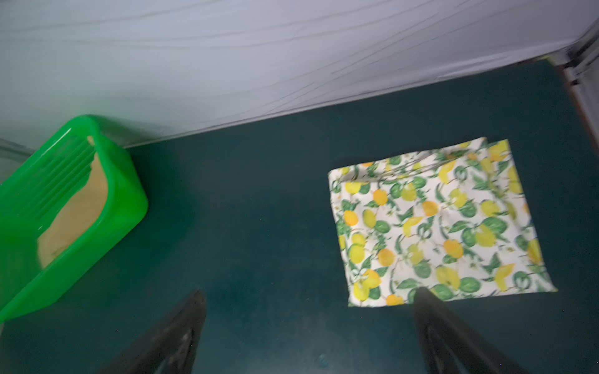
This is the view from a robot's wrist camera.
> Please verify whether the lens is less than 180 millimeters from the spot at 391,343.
No
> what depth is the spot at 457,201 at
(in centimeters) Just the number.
30.2
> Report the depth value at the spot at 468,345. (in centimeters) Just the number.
6.4
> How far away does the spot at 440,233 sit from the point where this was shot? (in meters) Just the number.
0.298
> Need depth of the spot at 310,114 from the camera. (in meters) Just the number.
0.409
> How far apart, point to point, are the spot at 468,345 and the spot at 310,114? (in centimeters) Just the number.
38.6
